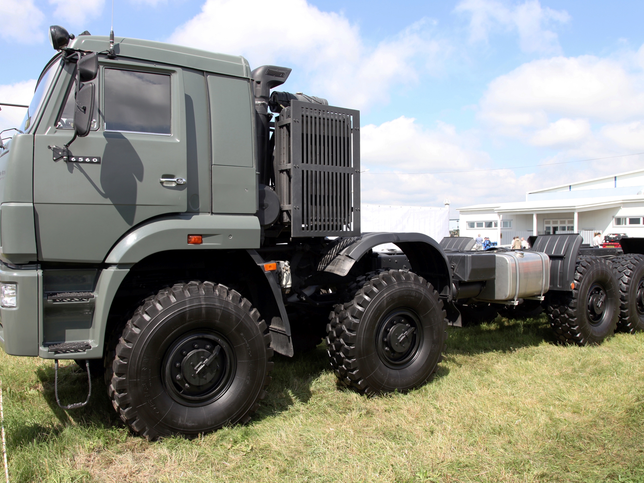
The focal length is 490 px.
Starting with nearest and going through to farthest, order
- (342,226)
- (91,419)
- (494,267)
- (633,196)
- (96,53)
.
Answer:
(96,53) → (91,419) → (342,226) → (494,267) → (633,196)

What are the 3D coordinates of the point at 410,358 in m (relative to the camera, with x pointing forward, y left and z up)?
(4.71, -0.84, -1.12)

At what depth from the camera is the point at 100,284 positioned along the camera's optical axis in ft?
11.0

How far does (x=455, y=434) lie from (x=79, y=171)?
3259 mm

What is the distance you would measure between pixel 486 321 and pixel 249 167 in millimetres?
5040

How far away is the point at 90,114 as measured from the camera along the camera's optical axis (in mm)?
3078

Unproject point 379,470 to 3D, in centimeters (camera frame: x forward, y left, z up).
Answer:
(316, -37, -147)

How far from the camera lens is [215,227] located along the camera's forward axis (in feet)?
12.1

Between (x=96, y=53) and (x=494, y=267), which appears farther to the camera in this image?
(x=494, y=267)

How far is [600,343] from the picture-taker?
252 inches

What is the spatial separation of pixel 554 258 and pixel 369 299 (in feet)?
10.9

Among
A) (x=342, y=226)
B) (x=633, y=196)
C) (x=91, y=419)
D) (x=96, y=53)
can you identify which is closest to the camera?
(x=96, y=53)

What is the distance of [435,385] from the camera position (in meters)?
4.75

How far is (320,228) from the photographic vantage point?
4414 mm

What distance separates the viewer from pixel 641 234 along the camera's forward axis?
28658 mm

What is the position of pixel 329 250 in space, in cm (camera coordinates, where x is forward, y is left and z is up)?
(465, -7, -9)

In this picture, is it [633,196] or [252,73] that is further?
[633,196]

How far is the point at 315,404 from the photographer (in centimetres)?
428

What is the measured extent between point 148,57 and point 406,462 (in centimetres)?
337

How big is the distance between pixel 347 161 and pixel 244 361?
6.72ft

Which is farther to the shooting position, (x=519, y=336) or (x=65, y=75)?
(x=519, y=336)

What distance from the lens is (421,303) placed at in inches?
184

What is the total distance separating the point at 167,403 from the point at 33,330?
102 centimetres
